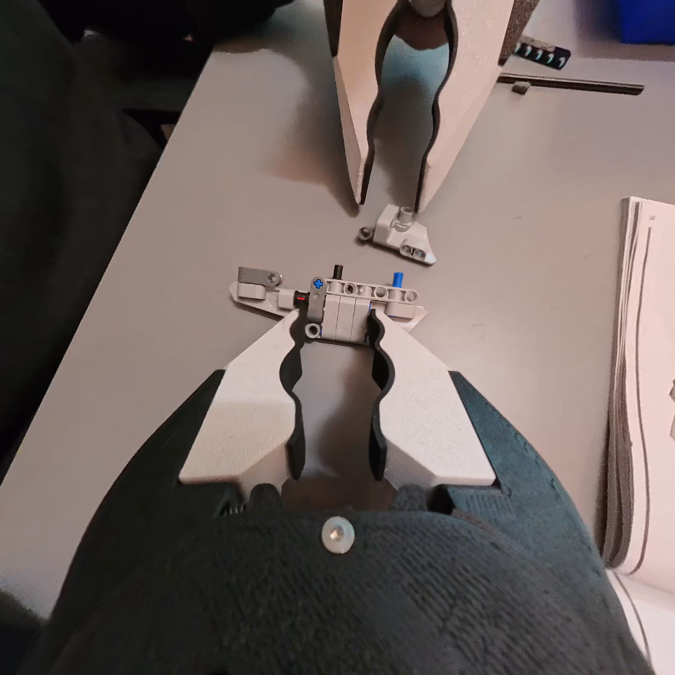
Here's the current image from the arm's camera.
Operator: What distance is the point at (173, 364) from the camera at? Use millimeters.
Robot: about 157mm
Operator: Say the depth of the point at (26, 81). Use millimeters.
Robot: about 162mm
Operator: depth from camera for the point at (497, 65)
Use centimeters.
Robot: about 12.3cm
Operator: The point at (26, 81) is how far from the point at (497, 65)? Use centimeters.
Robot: about 25.2cm
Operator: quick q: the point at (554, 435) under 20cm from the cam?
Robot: yes
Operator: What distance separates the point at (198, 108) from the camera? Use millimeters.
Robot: about 210mm
